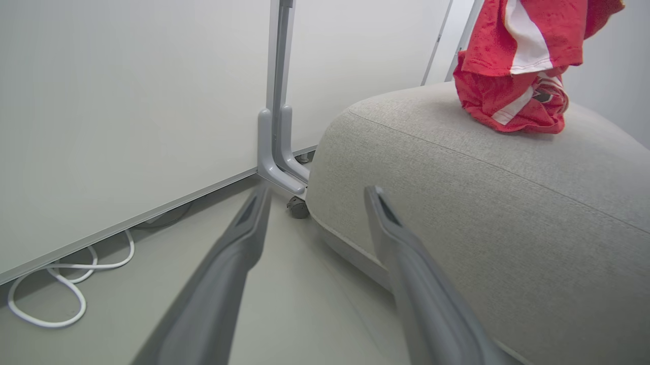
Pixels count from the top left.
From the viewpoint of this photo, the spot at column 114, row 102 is 36.7 cm away.
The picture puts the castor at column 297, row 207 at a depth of 63.5 cm.
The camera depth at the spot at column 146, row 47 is 37.1 cm.
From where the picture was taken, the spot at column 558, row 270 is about 25.8 cm away.
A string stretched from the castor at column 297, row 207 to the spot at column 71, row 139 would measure 43.8 cm.
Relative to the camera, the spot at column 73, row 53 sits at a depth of 30.5 cm.
